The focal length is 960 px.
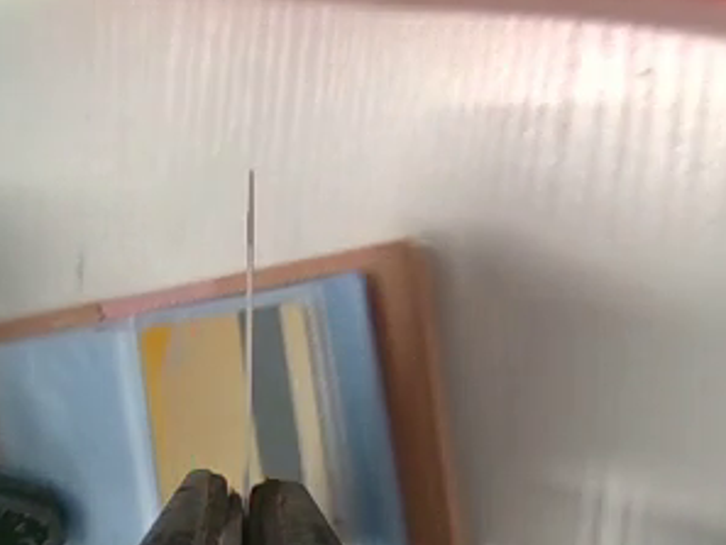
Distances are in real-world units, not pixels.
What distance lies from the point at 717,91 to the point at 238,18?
0.111 meters

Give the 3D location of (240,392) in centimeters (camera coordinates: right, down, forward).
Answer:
(-2.9, 2.8, 22.5)

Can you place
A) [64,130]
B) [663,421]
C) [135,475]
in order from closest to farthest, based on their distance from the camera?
[663,421]
[135,475]
[64,130]

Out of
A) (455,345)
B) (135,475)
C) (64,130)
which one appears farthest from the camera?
(64,130)

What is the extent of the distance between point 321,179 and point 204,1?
2.22 inches

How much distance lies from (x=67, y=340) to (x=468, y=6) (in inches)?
5.47

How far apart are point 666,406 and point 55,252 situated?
0.563 feet

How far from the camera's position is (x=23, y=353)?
26.9cm

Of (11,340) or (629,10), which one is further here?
(11,340)

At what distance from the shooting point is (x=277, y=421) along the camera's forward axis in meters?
0.220

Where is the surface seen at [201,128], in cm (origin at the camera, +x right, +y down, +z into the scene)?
(-4.0, -3.5, 24.0)

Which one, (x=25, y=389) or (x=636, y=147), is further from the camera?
(x=25, y=389)

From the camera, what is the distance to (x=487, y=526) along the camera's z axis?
200mm

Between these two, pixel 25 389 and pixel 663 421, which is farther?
pixel 25 389

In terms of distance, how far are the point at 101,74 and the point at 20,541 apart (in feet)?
0.422

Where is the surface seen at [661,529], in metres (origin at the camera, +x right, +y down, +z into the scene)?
(0.056, 0.048, 0.182)

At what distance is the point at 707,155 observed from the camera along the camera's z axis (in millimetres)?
178

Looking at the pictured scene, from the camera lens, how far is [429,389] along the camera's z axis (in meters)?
0.203

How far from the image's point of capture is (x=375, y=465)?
8.20 inches

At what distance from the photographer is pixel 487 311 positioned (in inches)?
7.87

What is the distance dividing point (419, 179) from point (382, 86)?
22 mm

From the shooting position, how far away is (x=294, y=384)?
0.721ft

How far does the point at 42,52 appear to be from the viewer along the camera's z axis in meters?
0.270
